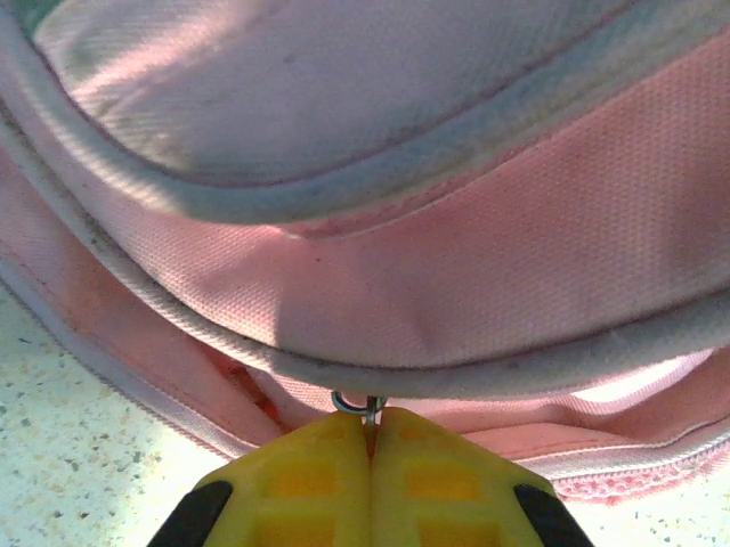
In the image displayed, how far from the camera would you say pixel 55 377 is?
151 millimetres

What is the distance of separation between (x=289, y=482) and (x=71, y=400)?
126 millimetres

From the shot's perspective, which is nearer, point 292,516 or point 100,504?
point 292,516

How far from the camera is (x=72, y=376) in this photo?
152 mm

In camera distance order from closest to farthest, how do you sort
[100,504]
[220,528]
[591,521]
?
[220,528]
[100,504]
[591,521]

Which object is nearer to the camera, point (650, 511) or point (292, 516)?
point (292, 516)

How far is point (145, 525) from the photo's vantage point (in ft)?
0.513

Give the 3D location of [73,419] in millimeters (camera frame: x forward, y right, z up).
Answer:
(152, -101, -51)

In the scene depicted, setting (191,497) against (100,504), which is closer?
(191,497)

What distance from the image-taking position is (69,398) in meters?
0.152

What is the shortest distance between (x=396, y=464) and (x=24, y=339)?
0.480 feet

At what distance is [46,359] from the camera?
0.495ft

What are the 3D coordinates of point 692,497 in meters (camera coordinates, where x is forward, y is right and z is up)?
(0.195, 0.146, -0.100)

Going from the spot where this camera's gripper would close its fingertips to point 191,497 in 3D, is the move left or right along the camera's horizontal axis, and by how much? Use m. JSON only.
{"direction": "left", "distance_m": 0.025}

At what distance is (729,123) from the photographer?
65 millimetres

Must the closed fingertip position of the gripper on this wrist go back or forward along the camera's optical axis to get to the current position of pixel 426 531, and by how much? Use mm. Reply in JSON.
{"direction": "back", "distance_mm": 36}

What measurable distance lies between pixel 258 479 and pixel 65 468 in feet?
0.427

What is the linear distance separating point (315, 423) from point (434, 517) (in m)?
0.031

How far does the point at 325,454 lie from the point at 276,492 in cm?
1.0

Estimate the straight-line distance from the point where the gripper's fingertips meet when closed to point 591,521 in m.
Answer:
0.151

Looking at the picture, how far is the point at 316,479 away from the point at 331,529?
0.037 feet

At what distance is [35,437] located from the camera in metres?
0.150

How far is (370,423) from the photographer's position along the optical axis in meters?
0.083

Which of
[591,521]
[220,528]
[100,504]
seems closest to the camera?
[220,528]

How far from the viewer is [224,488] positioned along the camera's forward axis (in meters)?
0.062

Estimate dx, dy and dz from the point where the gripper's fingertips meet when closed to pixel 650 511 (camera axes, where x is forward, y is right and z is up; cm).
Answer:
(9.8, 12.3, -7.0)

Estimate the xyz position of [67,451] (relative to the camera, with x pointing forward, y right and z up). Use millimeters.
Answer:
(152, -103, -62)
